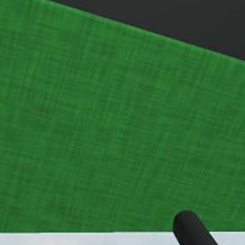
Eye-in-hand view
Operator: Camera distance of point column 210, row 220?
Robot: around 200 mm
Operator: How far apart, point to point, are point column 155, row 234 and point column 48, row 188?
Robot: around 65 mm
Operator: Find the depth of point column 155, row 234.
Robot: around 195 mm
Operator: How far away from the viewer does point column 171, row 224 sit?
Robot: around 196 mm
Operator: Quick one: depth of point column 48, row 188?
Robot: around 176 mm
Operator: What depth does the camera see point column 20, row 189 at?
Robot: around 174 mm
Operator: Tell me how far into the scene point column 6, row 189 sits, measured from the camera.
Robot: around 172 mm
